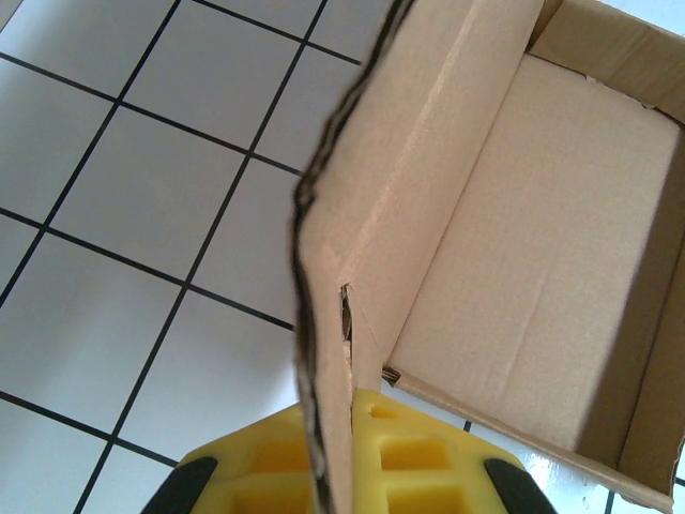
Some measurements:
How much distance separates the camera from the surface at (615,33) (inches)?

Around 11.4 inches.

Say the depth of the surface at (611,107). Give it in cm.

Around 32.3 centimeters.

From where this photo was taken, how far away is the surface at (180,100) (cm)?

Around 29.9 centimeters.

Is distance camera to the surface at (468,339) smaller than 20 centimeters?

Nope.

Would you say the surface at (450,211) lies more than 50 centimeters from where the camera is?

Nope.

